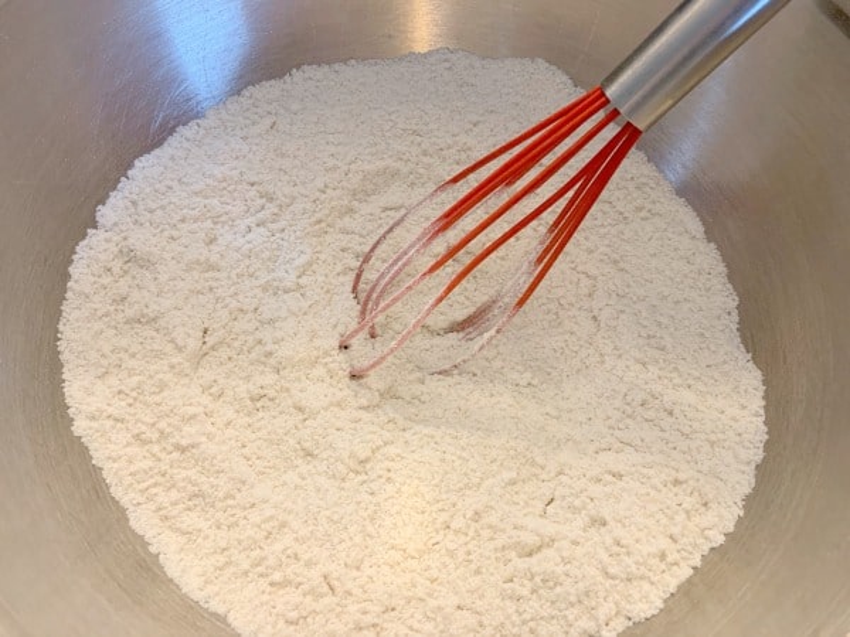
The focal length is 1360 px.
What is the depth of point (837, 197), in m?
0.454
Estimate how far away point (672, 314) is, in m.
0.459
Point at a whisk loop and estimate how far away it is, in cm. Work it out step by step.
Pixel: (471, 204)
Edges: (352, 368), (618, 113)
Span in the image = √((618 - 352)² + (368 - 113)²) = 368 px
True span ≈ 11.5 cm
Depth = focal length · true span / span in the image = 1360 · 11.5 / 368 = 42.5 cm
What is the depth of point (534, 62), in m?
0.520
